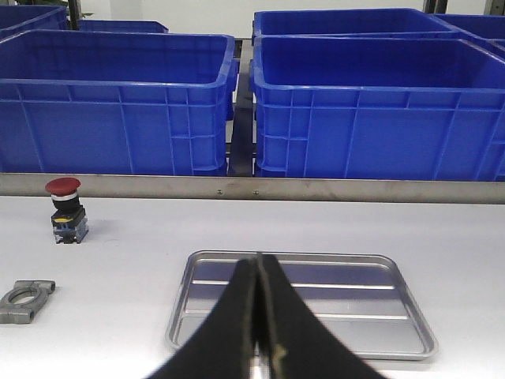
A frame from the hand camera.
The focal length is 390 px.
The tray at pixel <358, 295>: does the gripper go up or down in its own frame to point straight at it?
For pointing at the tray at pixel <358, 295>, the required vertical shift in gripper coordinates is down.

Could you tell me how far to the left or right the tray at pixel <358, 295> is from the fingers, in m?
The left-right offset of the tray at pixel <358, 295> with respect to the end effector is 0.108 m right.

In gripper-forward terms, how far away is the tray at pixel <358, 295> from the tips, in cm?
The fingertips would draw even with the tray at pixel <358, 295> after a forward move of 22.9 cm.

